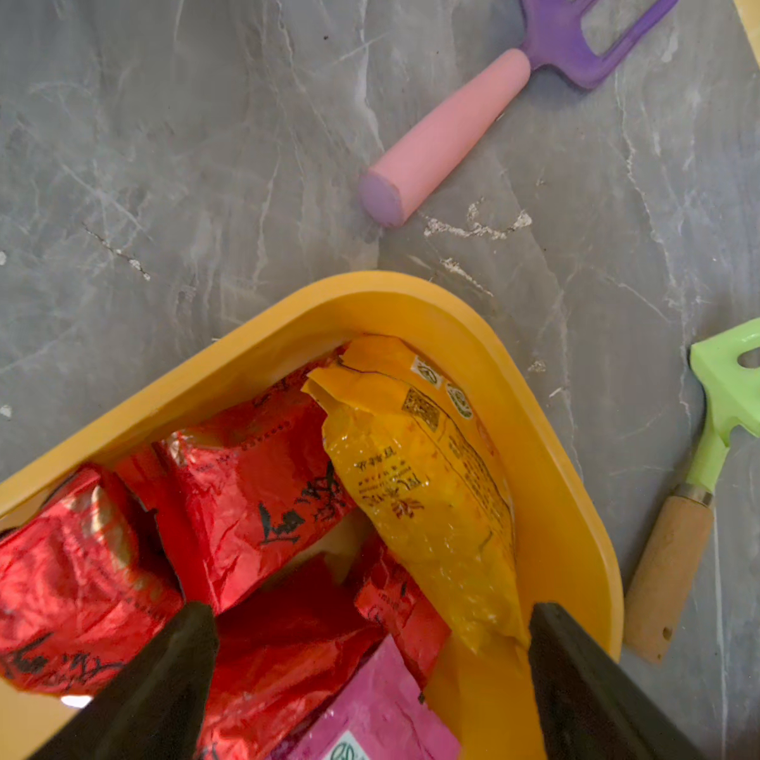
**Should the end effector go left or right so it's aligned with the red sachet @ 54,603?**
Left.

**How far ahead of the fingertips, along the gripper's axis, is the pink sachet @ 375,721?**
1.5 centimeters.

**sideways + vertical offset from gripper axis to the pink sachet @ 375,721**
0.3 centimeters right, 6.4 centimeters down.

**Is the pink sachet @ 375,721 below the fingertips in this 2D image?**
Yes.

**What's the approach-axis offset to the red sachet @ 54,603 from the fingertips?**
0.8 centimeters.

